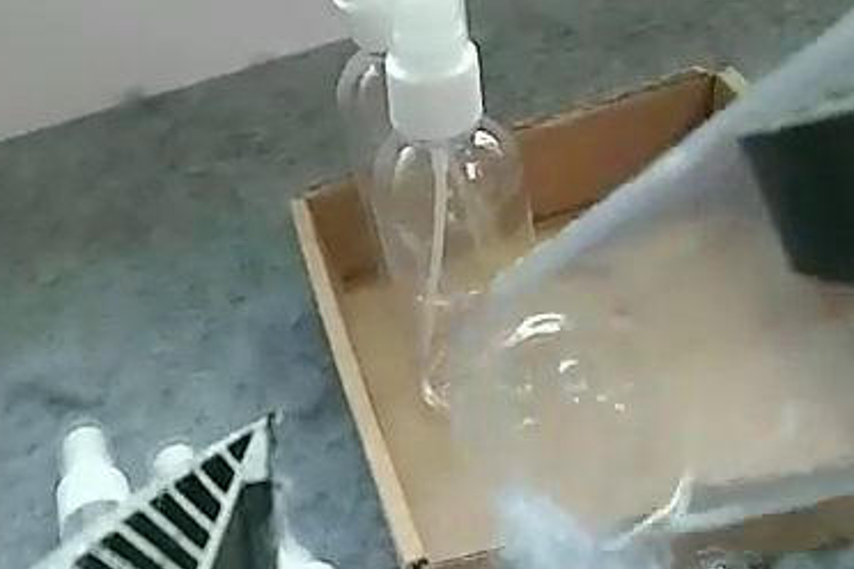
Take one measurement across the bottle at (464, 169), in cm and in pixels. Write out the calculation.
True size: about 3.7 cm
Edge pixels: (372, 188), (521, 158)
Apparent size = sqrt((521 - 372)^2 + (188 - 158)^2) = 152 px
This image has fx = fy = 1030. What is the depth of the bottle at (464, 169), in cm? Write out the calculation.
Distance = focal length * true size / apparent size = 1030 * 3.7 / 152 = 25.1 cm
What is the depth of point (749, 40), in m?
0.41
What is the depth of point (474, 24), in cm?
46.9
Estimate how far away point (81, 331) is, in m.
0.38
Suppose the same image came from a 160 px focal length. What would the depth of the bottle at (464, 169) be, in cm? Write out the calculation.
Distance = focal length * true size / apparent size = 160 * 3.7 / 152 = 3.9 cm
